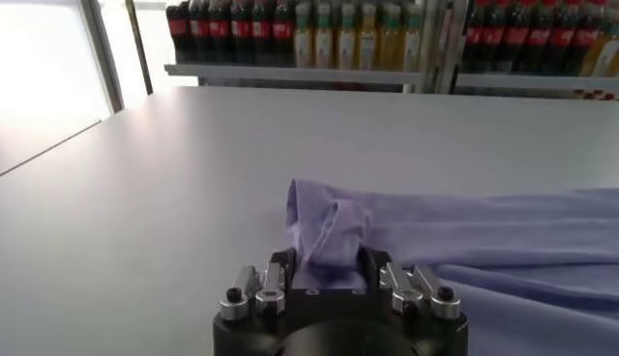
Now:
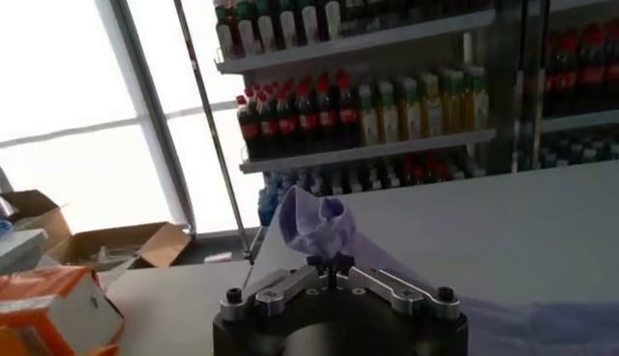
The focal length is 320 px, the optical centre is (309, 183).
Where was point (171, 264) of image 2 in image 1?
hidden
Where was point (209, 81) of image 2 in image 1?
out of view
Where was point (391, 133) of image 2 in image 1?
[322, 57]
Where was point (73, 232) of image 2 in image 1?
out of view
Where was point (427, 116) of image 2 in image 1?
[359, 47]
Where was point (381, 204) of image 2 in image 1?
[259, 97]
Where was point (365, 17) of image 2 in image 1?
out of view
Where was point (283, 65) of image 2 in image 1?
out of view
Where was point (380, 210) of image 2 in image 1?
[255, 101]
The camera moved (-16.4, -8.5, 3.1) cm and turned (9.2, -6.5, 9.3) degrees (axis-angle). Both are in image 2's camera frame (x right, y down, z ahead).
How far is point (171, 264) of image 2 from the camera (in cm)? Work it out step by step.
Same point in image 1: hidden, so can't triangulate
Estimated depth: about 186.4 cm
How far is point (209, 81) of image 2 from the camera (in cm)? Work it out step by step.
Same point in image 1: out of view, so can't triangulate
Estimated depth: about 157.1 cm
